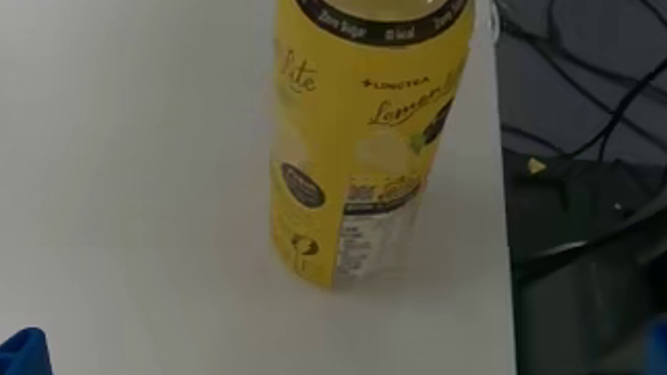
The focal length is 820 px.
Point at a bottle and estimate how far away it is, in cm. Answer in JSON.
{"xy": [375, 27], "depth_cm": 23.1}
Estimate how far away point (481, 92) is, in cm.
43.7
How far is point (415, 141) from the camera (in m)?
0.272
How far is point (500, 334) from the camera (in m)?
0.358
